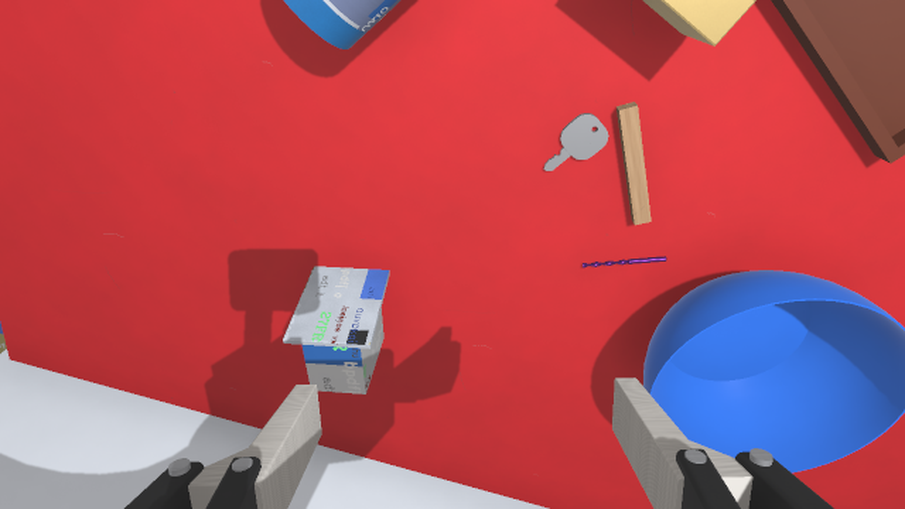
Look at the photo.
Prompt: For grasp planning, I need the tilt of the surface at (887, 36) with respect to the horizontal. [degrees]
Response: Around 0 deg.

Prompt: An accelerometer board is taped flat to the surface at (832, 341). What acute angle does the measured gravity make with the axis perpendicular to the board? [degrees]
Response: Around 56 deg.

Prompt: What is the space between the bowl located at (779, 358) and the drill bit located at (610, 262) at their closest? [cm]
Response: Around 3 cm.

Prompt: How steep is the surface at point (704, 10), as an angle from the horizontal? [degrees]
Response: Around 0 deg.

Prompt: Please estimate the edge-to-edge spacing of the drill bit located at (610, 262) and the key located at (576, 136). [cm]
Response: Around 8 cm.

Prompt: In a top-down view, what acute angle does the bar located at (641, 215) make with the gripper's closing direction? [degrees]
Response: Around 75 deg.

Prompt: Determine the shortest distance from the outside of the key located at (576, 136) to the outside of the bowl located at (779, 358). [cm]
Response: Around 12 cm.

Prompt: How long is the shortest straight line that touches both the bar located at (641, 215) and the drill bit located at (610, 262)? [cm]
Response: Around 3 cm.

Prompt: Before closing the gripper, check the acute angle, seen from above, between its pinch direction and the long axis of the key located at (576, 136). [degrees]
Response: Around 43 deg.

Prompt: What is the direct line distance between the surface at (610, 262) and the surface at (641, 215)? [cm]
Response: Around 5 cm.

